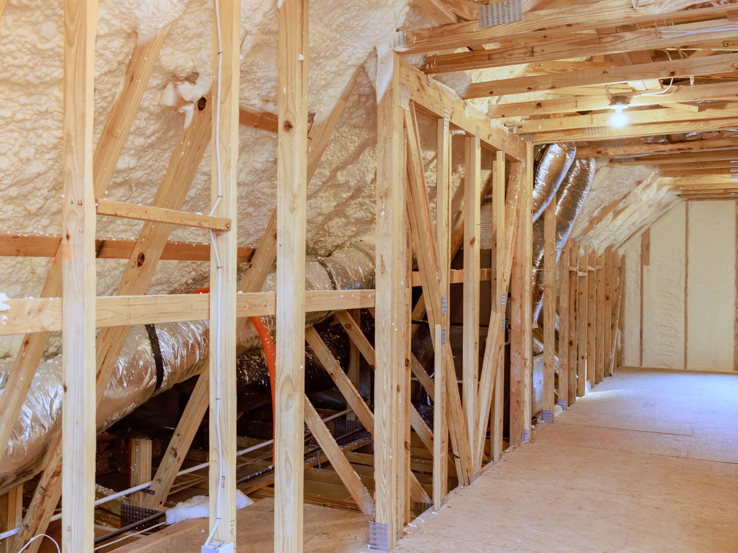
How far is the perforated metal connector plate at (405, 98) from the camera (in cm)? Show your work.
Edge pixels: (404, 84), (404, 108)
Physical size ≈ 11.4 cm
Size in the image = 108 - 84 = 24 px
Focal length ≈ 700 px
Distance from the camera = focal length × physical size / size in the image = 700 × 11.4 / 24 = 332.5 cm
